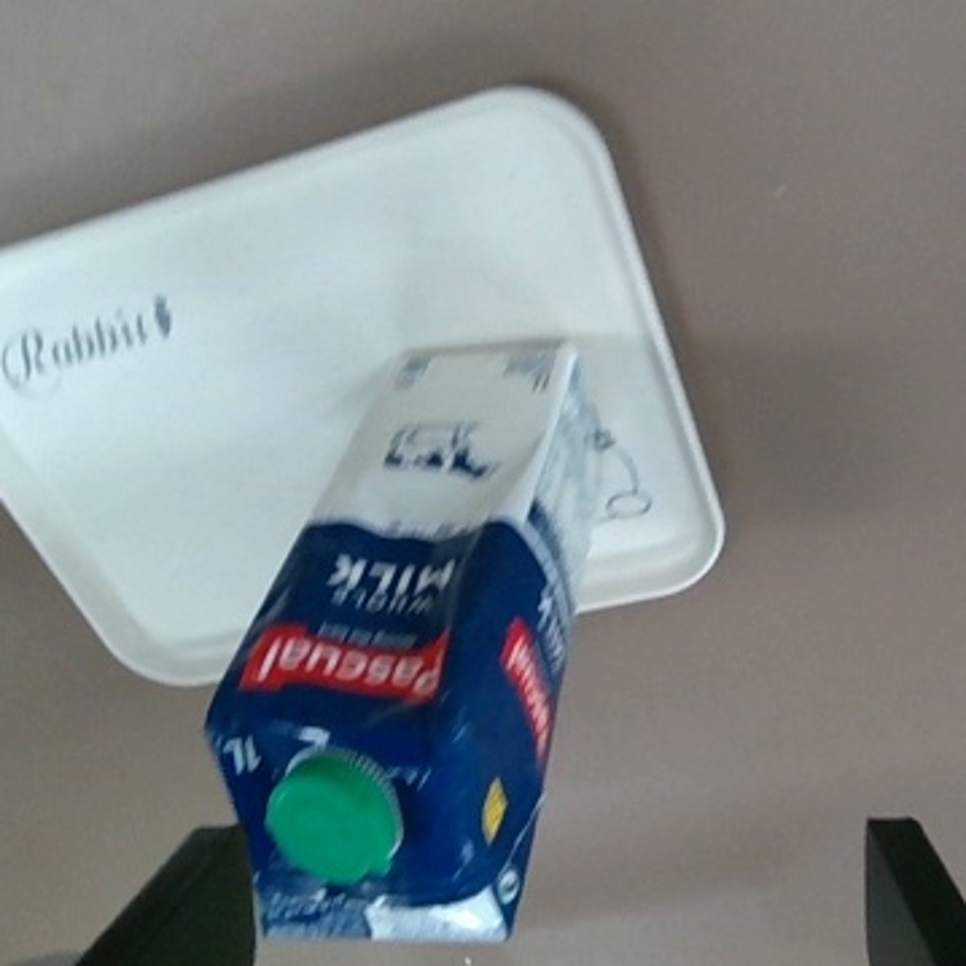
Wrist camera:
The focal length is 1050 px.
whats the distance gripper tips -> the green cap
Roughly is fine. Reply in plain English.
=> Distance from the claw tips to the green cap is estimated at 11 cm.
